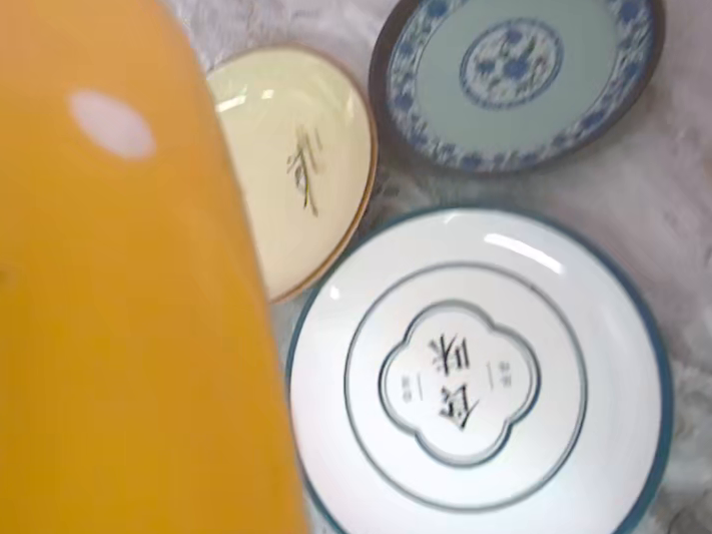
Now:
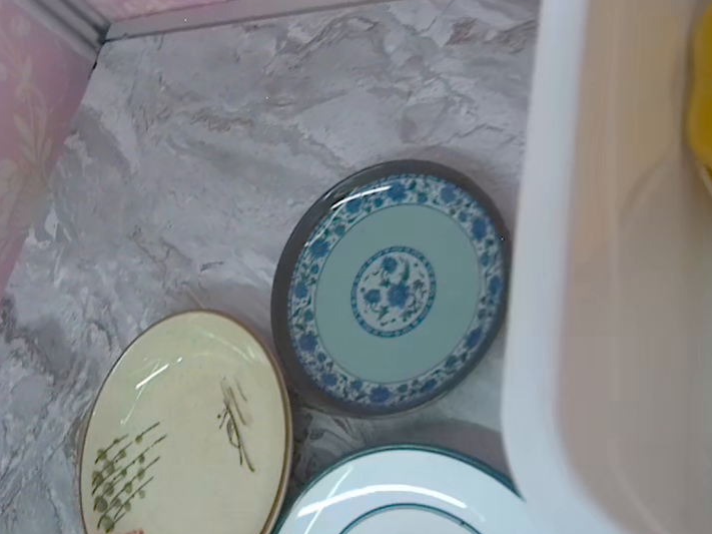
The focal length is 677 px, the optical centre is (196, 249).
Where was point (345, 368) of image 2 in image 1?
[439, 131]
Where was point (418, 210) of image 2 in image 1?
out of view
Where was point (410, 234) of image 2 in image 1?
[544, 8]
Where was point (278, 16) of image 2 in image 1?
out of view
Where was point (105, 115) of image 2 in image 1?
out of view
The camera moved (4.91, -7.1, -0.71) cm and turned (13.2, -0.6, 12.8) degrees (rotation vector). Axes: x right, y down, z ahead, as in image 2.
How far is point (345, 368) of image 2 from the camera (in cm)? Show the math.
Same point in image 1: (439, 131)
Lens distortion: small, but non-square pixels can throw off triangulation
Estimated depth ≈ 41.3 cm
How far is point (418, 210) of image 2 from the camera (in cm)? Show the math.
Same point in image 1: out of view, so can't triangulate
Estimated depth ≈ 41.7 cm
